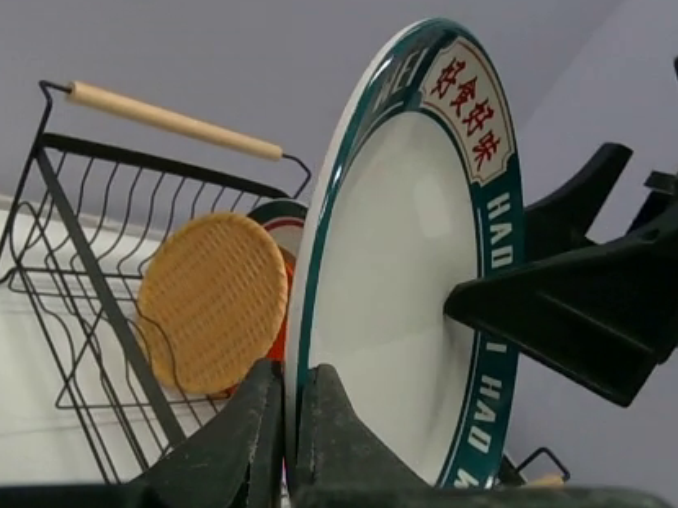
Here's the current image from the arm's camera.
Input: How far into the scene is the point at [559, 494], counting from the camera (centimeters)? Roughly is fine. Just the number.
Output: 3
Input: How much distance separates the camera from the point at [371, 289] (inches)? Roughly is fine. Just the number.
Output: 8
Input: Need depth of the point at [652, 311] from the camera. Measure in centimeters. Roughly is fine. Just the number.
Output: 25
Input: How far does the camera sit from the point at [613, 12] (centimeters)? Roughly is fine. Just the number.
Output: 99
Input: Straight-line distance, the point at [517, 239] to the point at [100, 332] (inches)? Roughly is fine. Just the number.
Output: 18
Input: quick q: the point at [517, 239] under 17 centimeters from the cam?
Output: No
